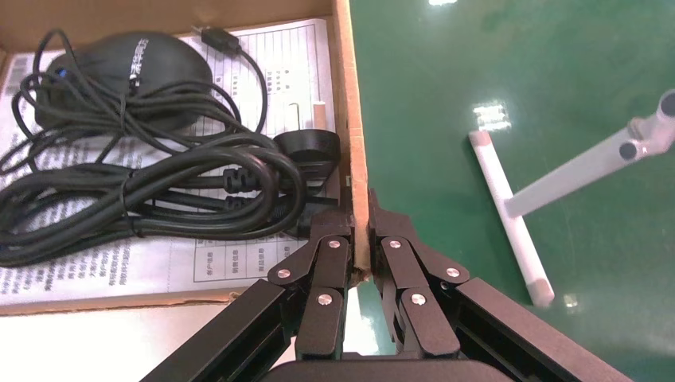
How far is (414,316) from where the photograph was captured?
3.21 inches

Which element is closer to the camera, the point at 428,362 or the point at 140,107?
the point at 428,362

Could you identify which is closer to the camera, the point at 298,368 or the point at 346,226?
the point at 298,368

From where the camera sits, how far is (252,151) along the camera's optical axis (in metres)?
0.158

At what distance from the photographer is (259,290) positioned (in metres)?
0.094

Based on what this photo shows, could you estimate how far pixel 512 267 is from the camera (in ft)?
0.954

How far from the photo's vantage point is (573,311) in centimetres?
26.8

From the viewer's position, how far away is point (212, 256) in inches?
7.46

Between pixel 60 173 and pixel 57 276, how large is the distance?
2.23 inches

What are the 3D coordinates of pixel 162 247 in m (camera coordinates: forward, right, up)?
(0.192, -0.098, -0.029)

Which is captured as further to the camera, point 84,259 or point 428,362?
point 84,259

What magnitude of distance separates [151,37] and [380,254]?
19.0 centimetres

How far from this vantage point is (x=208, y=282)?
0.186m

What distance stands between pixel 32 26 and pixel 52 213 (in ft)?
0.468

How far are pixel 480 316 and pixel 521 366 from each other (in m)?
0.014

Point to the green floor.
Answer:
[493,64]

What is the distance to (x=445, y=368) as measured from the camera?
6.6cm

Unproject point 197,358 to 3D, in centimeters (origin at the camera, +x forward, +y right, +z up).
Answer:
(7.2, -3.0, -3.4)
